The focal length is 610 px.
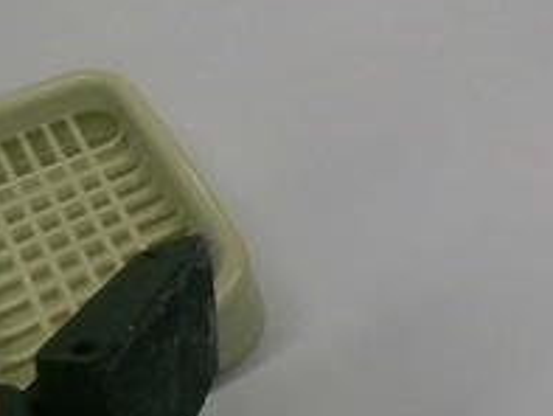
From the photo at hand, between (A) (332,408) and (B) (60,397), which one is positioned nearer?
(B) (60,397)

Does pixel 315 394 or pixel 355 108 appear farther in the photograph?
pixel 355 108

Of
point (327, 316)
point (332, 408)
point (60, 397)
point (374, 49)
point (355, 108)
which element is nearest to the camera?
point (60, 397)

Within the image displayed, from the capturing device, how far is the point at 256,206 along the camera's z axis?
23.6 centimetres

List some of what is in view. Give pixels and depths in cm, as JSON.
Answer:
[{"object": "soap dish", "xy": [71, 220], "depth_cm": 21.9}, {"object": "table", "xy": [444, 68], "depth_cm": 28.0}]

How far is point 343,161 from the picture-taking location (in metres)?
0.247

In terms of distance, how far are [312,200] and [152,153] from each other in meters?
0.061

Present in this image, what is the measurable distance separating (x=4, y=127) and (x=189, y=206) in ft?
0.270

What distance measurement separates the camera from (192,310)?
0.297 feet

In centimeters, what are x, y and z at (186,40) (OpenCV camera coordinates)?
(-4.1, -8.0, 30.5)

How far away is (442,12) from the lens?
0.309 meters

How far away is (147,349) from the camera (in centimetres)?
7.7

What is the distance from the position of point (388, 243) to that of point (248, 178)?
62 millimetres

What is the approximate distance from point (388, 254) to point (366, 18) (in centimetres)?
14.7

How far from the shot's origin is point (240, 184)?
243 millimetres

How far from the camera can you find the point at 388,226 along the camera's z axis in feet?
0.733

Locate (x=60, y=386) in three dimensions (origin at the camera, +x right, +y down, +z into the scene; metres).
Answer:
(-0.023, 0.019, 0.069)

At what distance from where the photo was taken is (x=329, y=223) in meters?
0.227
